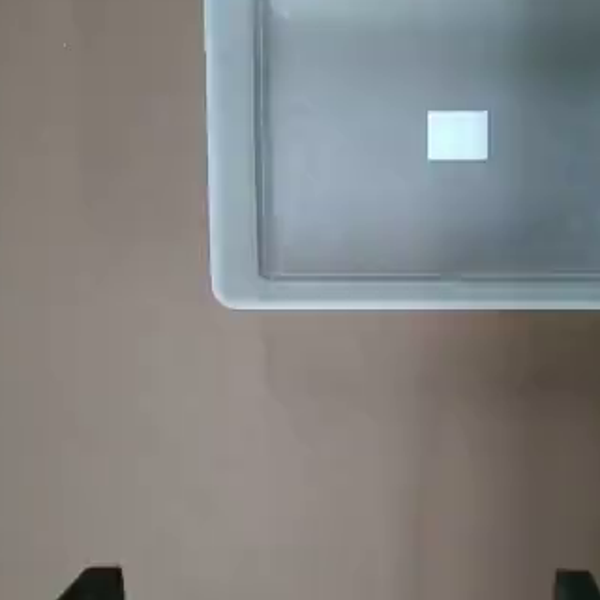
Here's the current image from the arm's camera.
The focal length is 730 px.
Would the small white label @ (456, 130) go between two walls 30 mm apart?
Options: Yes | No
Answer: No
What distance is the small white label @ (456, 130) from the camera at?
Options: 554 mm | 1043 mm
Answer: 554 mm
